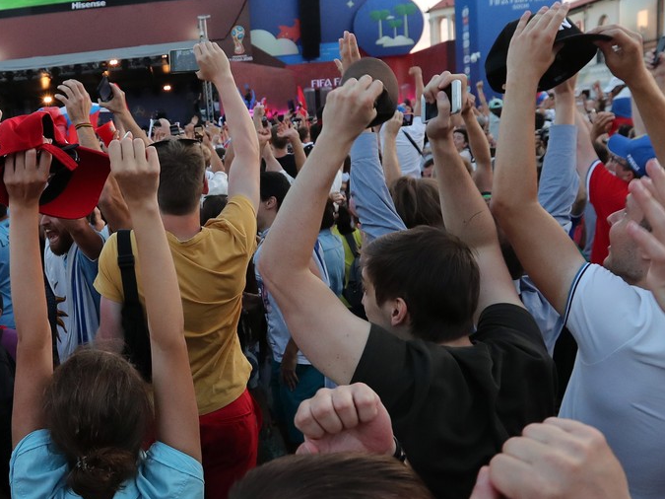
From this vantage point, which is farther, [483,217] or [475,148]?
[475,148]

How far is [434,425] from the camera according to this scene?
1420mm

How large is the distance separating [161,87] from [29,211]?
68.2 ft

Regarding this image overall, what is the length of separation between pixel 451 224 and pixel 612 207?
0.94m

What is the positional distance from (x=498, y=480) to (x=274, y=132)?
6.15m

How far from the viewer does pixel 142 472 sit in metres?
1.56

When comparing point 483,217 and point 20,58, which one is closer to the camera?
point 483,217

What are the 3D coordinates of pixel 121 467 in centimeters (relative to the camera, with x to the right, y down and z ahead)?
(-46, 48, 148)

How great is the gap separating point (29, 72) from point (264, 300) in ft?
59.0

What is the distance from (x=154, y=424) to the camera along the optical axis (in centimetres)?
166

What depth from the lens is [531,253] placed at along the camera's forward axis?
1873mm

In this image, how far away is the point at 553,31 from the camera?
1.82m

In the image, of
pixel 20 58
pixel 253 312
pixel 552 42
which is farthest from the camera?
pixel 20 58

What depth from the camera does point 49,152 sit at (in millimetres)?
1723

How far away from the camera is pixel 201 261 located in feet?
7.82

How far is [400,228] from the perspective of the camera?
11.0 feet

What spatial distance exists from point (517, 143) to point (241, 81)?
1737 cm

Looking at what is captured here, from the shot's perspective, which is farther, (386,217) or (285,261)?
(386,217)

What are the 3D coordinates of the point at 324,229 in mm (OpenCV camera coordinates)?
(-56, -107, 3662)

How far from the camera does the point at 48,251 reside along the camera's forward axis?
3.19m

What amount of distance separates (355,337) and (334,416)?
0.78 feet

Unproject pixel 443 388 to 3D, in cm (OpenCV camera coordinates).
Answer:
(21, 27, 143)

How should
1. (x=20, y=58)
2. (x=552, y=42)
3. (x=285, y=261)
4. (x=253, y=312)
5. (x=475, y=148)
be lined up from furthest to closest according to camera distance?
(x=20, y=58) > (x=253, y=312) > (x=475, y=148) > (x=552, y=42) > (x=285, y=261)
